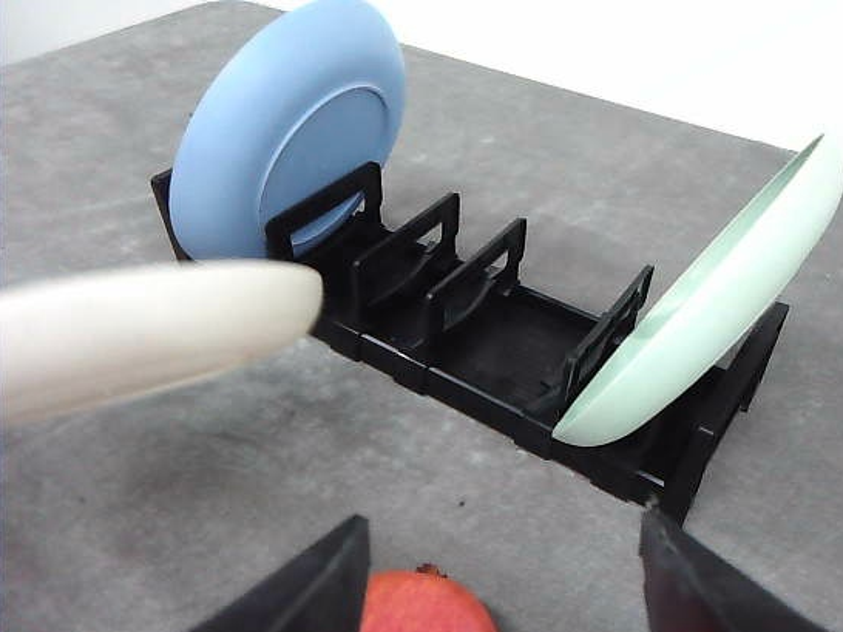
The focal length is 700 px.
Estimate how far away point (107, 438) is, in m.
0.405
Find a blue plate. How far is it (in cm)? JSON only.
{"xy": [303, 107], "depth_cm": 39.1}
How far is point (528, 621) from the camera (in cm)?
33.6
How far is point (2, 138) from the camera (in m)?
0.659
